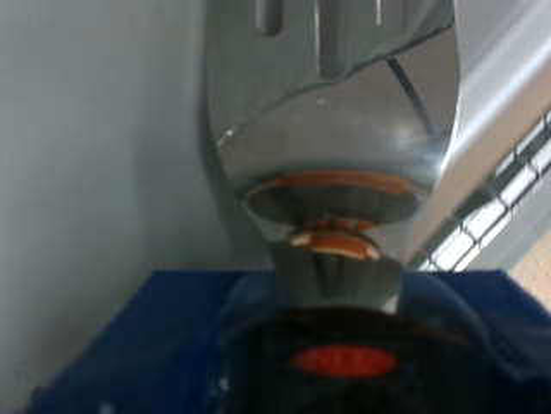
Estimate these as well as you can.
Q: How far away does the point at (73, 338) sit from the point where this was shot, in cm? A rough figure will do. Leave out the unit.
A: 11
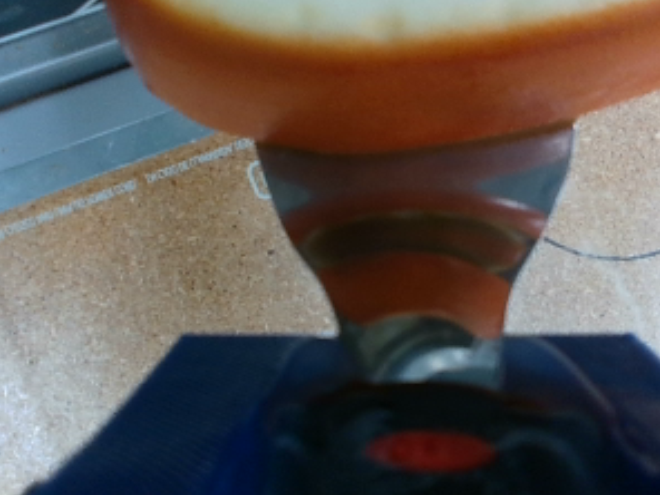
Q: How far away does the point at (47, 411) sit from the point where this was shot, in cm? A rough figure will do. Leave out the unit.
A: 24
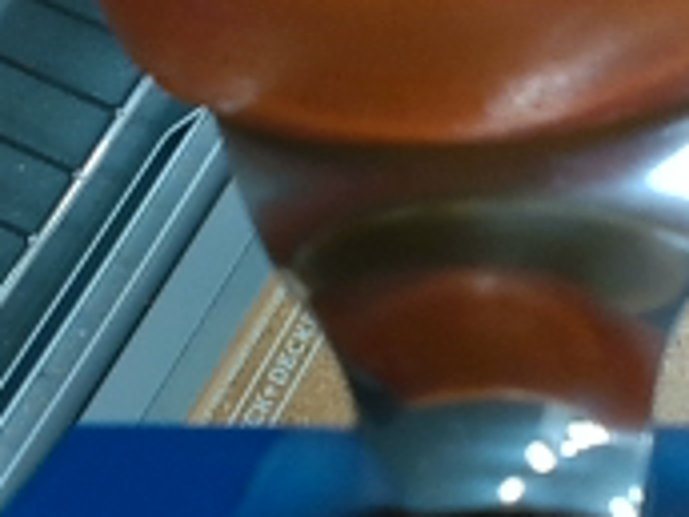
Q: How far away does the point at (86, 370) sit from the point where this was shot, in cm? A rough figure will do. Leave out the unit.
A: 31
